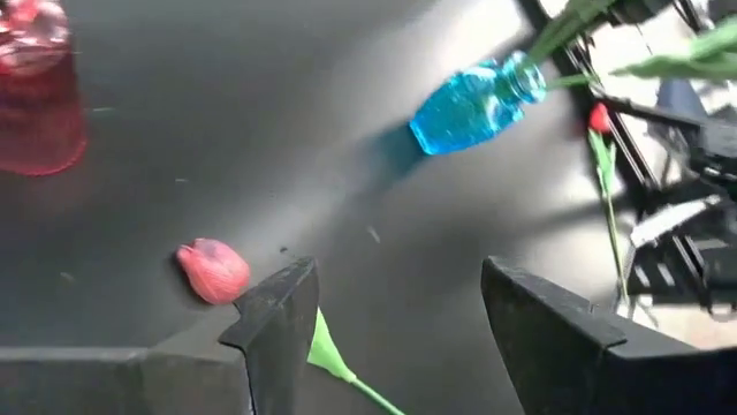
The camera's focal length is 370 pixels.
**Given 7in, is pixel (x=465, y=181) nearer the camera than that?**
Nope

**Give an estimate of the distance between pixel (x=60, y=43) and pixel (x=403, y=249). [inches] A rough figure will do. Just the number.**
11

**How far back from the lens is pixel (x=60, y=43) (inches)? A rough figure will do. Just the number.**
6

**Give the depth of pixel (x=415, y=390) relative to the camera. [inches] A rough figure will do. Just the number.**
13

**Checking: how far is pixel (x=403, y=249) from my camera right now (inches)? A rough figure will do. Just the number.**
14

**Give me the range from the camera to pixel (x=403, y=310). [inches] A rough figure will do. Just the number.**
14

